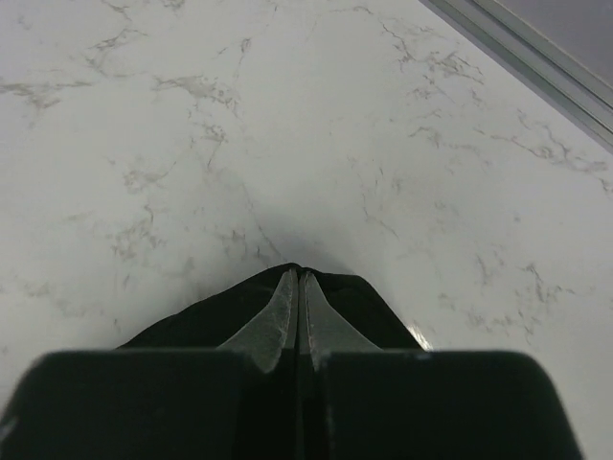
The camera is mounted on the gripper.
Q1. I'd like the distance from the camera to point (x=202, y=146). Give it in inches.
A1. 10.7 in

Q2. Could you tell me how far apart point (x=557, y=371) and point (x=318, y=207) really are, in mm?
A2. 170 mm

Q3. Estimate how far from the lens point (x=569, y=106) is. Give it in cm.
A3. 24.2 cm

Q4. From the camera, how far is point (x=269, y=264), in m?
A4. 0.247 m

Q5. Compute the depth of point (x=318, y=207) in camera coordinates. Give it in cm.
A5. 25.0 cm

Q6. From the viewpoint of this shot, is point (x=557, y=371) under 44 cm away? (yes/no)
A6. yes

